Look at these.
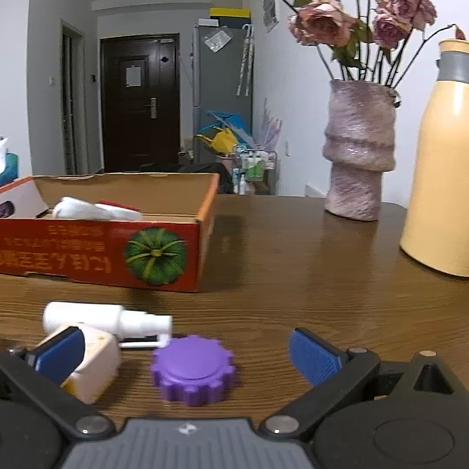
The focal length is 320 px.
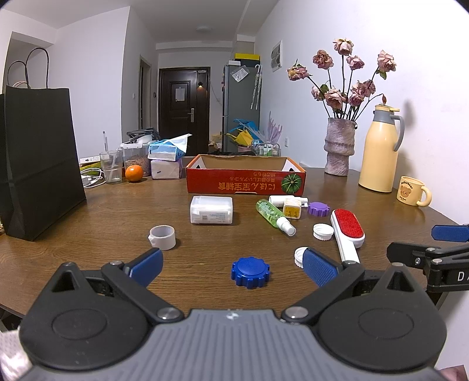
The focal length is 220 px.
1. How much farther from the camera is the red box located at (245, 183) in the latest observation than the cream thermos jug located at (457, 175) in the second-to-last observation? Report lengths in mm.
307
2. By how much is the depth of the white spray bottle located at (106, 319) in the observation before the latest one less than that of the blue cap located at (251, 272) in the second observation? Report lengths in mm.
53
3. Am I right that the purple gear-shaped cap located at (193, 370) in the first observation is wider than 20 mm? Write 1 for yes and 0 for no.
1
